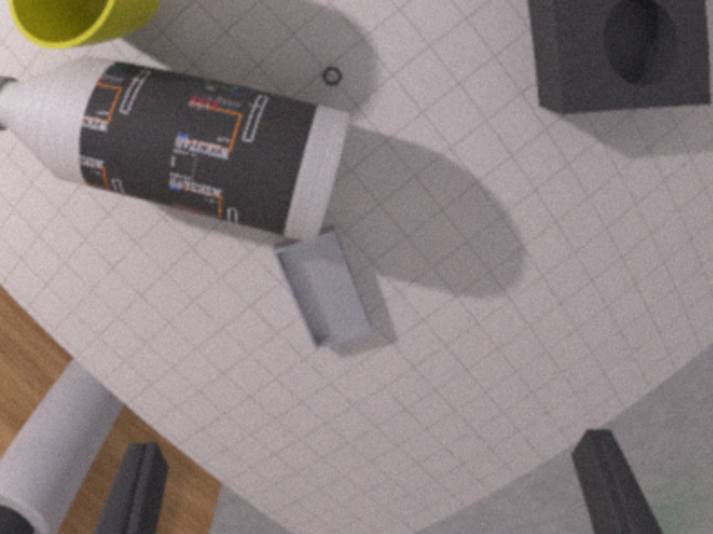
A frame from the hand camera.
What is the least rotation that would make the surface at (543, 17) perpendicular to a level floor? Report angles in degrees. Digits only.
1
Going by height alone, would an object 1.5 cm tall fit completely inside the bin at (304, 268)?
No
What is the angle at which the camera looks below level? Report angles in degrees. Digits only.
66
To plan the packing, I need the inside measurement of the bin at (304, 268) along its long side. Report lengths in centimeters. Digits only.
6.6
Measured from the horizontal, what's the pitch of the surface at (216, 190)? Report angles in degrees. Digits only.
19
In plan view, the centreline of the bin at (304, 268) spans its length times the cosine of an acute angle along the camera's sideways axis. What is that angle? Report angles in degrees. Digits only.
71
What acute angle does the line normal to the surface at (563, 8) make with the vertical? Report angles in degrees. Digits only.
0
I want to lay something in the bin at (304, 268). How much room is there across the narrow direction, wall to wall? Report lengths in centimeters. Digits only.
3.3
